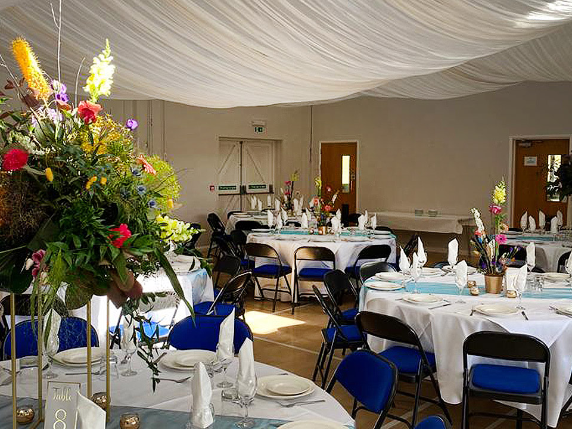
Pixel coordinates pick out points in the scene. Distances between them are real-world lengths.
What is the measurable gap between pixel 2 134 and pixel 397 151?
1226cm

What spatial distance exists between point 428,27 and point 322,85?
2.08 metres

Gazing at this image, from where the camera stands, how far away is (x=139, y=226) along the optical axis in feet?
7.17

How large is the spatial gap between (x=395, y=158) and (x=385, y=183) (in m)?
0.63

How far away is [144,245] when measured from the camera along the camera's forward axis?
84.0 inches

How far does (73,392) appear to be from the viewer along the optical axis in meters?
2.14

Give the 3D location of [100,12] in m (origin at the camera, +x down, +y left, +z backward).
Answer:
(-1.39, 1.27, -4.38)

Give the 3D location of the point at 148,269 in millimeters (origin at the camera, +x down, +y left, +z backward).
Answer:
(198, 494, -2278)

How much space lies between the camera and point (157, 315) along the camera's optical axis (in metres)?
5.67

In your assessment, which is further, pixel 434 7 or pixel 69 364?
pixel 434 7

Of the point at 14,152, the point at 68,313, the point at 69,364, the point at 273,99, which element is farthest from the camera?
the point at 273,99

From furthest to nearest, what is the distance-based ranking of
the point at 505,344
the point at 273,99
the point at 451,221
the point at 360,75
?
the point at 451,221, the point at 273,99, the point at 360,75, the point at 505,344

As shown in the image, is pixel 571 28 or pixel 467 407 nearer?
pixel 467 407

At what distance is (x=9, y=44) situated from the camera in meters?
5.33

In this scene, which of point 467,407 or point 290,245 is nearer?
point 467,407

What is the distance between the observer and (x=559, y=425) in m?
4.44

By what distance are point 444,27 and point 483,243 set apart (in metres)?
1.65

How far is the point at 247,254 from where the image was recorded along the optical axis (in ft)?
26.9

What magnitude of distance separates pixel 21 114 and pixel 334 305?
3.57 meters

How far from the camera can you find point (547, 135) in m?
11.9

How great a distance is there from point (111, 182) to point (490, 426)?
3.45 m

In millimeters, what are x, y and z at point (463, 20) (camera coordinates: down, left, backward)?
(-1360, -1243, -4425)

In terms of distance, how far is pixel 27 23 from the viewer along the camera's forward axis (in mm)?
4741
